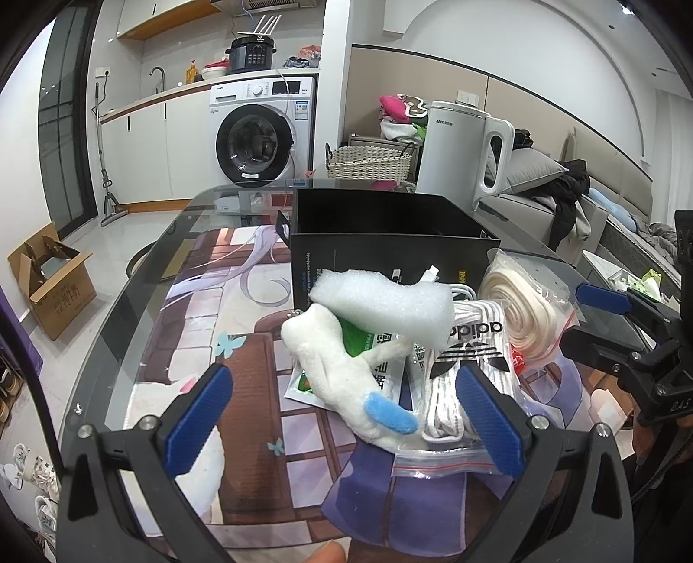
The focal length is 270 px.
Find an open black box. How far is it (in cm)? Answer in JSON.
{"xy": [390, 225], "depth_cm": 29.7}
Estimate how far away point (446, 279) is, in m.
0.215
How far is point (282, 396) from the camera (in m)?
0.155
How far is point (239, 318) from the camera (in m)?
0.207
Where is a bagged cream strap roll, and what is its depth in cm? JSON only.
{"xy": [524, 312], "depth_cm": 16.4}
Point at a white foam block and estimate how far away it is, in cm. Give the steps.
Location: (386, 303)
Opposite edges: (375, 333), (390, 279)
Size in pixels = √((390 − 375)² + (333 − 279)²) = 56 px
Actual size ≈ 3.3 cm
Distance = focal length × actual size ÷ size in pixels = 270 × 3.3 ÷ 56 = 15.9 cm
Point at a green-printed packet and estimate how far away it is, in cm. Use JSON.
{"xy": [368, 346], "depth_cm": 17.2}
